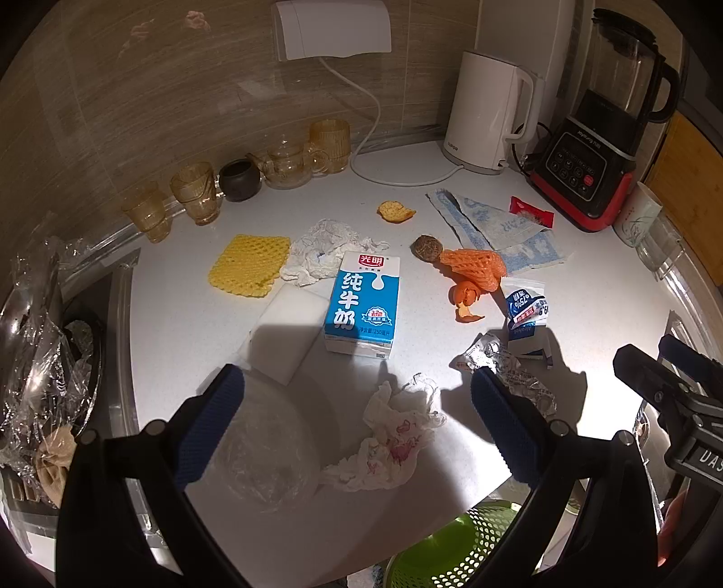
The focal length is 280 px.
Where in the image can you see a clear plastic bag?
(266,445)

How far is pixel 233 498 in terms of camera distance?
19.0 cm

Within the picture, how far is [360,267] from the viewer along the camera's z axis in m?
0.290

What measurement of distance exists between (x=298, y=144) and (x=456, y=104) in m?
0.324

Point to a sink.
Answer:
(49, 362)

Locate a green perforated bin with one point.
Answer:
(452, 552)

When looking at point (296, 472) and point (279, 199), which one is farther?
point (279, 199)

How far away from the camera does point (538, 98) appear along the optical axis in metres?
0.304

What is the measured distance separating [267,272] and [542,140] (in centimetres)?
63.7

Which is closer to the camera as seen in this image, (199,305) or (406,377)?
(406,377)

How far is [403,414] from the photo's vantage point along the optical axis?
231 millimetres

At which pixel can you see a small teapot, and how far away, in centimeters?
[289, 161], 41.5 centimeters

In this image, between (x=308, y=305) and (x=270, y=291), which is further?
(x=270, y=291)

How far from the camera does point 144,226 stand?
0.351 metres

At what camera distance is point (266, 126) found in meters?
0.402

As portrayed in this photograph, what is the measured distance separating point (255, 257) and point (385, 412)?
244mm

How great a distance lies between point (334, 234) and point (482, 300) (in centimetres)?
20.1

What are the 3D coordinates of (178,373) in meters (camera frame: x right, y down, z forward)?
(-0.202, 0.089, 0.261)

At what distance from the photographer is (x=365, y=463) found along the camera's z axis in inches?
7.52

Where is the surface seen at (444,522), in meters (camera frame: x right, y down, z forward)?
(0.080, 0.206, 0.179)

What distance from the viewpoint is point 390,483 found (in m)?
0.197

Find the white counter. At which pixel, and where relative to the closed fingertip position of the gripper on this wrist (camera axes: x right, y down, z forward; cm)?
[180, 325], offset (-21.8, 0.4, 16.5)

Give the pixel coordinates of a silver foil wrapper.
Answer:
[505, 377]
